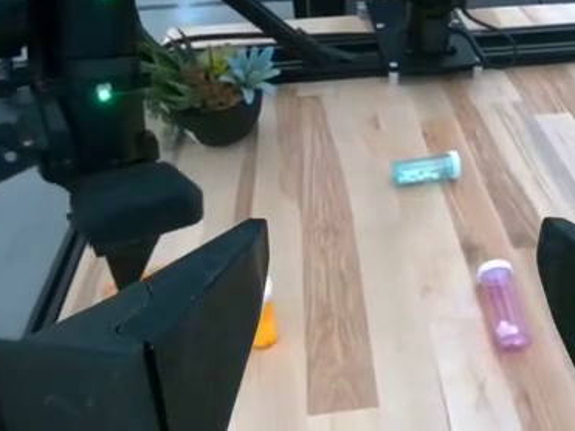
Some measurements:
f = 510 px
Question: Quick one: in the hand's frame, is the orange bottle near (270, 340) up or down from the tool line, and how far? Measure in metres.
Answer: down 0.192 m

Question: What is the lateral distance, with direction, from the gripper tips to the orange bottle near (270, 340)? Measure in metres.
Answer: left 0.073 m

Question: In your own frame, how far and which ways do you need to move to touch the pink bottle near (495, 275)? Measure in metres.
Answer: right 0.093 m, down 0.164 m, forward 0.230 m

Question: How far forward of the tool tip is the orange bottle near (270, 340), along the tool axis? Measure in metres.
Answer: 0.192 m

